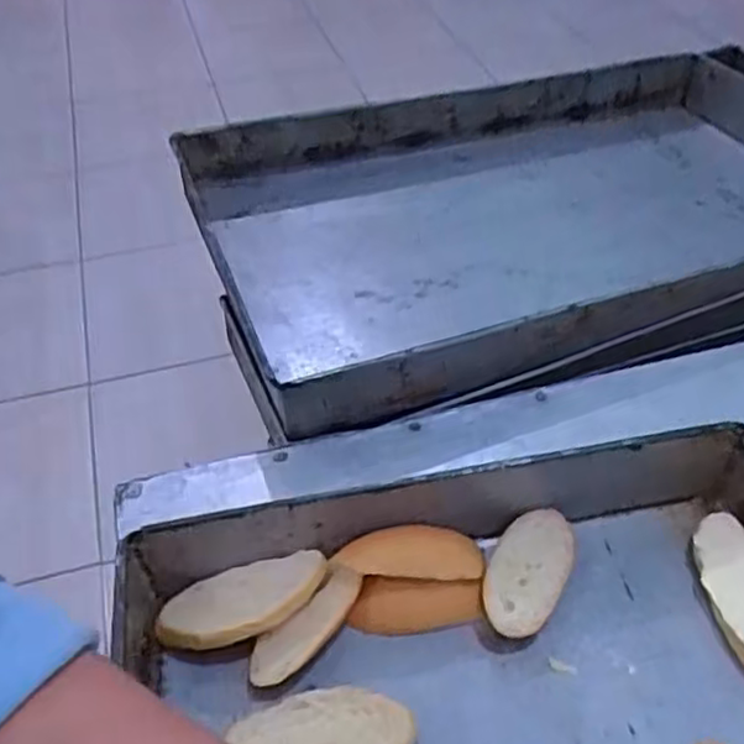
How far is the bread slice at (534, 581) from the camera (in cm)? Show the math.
Edges: (555, 509), (499, 634)
True size ≈ 7.9 cm
Size in pixels = √((555 - 499)² + (634 - 509)²) = 137 px
Focal length ≈ 800 px
Distance from the camera = focal length × true size / size in pixels = 800 × 7.9 / 137 = 46.1 cm
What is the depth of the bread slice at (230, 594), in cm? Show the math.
Edges: (154, 628), (327, 568)
True size ≈ 10.1 cm
Size in pixels = √((327 - 154)² + (628 - 568)²) = 183 px
Distance from the camera = focal length × true size / size in pixels = 800 × 10.1 / 183 = 44.2 cm
